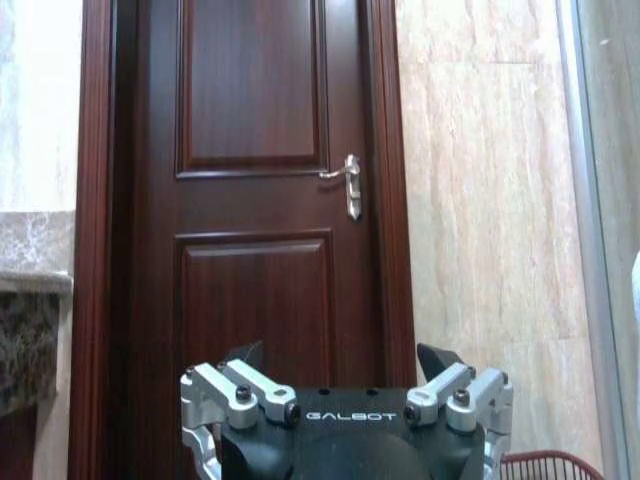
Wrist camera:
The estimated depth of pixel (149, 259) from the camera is 0.903 m.
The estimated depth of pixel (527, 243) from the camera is 0.894 m.
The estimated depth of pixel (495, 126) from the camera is 0.915 m.
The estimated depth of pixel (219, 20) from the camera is 0.994 m.
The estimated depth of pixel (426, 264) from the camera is 0.874 m.
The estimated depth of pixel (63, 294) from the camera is 0.755 m.
